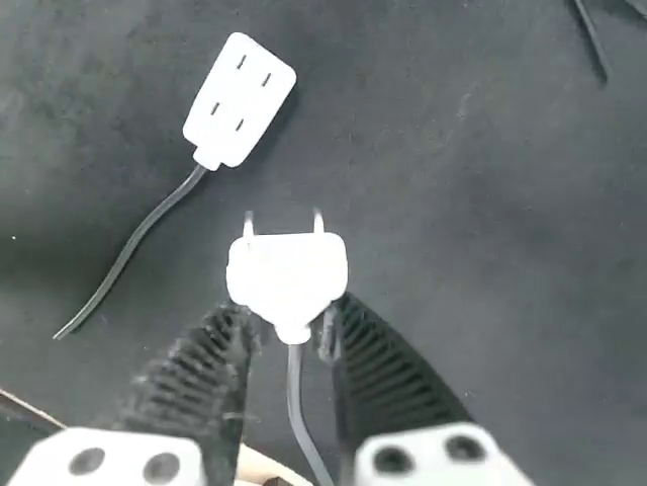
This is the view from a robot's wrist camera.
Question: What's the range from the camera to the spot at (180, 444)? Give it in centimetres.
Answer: The spot at (180, 444) sits about 7.6 centimetres away.

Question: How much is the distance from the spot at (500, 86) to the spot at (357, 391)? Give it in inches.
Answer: I'd say 6.8 inches.

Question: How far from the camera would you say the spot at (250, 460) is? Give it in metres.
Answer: It's about 0.279 metres away.

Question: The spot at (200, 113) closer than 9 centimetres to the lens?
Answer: No.

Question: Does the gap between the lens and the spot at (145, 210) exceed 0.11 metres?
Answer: Yes.

